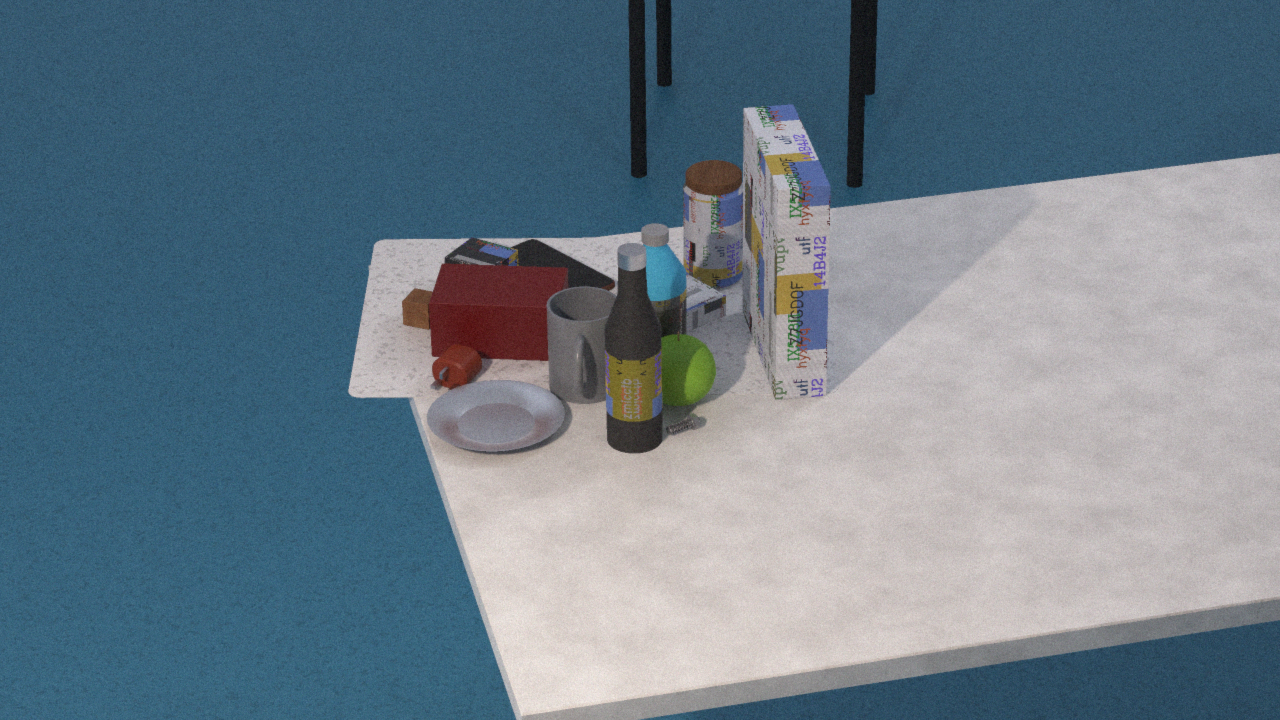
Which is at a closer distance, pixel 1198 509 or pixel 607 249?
pixel 1198 509

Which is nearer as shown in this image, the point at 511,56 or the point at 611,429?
the point at 611,429

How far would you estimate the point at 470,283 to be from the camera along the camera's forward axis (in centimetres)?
338.5

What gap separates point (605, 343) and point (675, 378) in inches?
4.50

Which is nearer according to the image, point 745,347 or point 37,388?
point 745,347

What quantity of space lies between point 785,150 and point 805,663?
2.089ft

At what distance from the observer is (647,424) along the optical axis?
125.46 inches

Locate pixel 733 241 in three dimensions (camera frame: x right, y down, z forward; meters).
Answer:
(0.109, -0.138, 3.484)

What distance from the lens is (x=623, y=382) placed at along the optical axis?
10.363 ft

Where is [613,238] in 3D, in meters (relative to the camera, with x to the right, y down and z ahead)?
(-0.032, -0.147, 3.625)

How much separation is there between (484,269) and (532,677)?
27.34 inches

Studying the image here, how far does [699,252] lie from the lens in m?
3.487

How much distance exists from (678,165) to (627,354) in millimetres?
2198

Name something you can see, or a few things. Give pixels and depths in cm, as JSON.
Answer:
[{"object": "plate", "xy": [495, 415], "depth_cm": 326.3}, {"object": "plug", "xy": [456, 367], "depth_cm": 330.1}]

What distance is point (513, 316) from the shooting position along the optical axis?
3.346m

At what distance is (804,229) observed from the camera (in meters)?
3.189

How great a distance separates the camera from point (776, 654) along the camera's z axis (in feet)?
9.457

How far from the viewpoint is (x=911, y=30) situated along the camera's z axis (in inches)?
228.46
